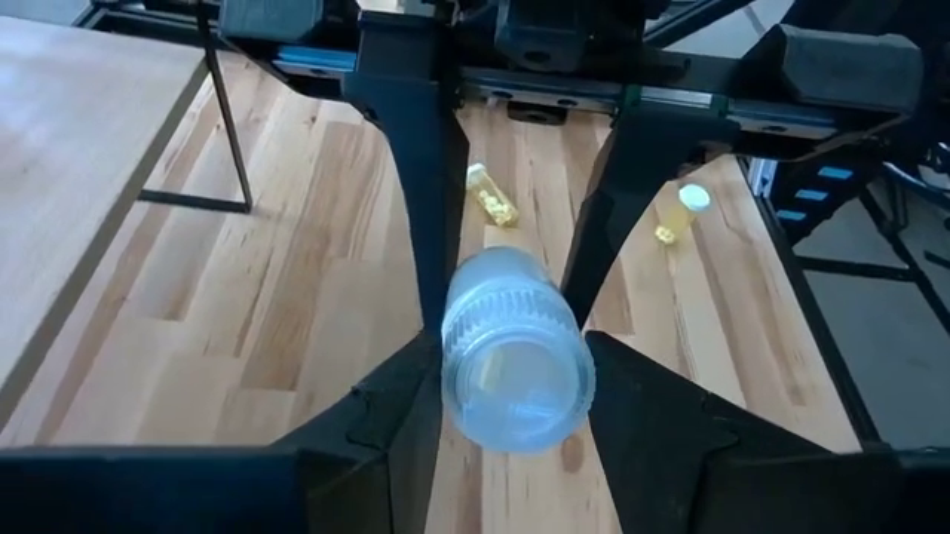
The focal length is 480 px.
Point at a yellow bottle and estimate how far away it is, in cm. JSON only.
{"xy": [693, 202], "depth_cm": 43.5}
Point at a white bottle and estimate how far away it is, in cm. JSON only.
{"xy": [520, 364], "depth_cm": 9.4}
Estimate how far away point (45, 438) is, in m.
0.291
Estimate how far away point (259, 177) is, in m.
0.437
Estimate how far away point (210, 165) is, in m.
0.434
